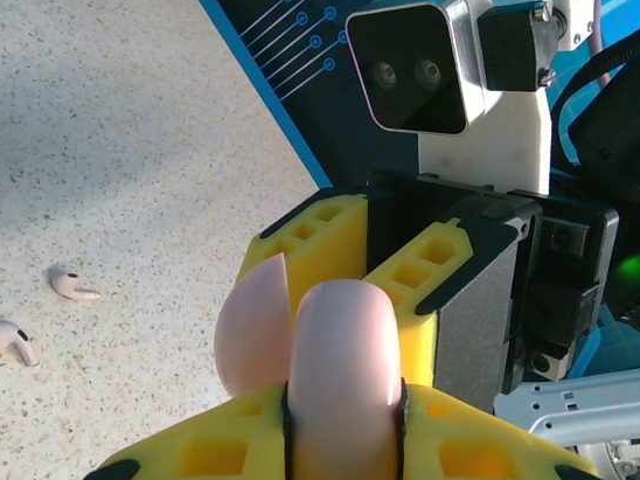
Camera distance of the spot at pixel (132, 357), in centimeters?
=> 32.3 centimeters
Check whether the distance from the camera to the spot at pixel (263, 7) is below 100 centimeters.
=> Yes
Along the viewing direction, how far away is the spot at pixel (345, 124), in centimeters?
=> 69.1 centimeters
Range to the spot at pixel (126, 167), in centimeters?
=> 39.5 centimeters
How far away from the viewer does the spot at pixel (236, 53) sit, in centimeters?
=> 65.2 centimeters
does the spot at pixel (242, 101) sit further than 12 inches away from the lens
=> Yes
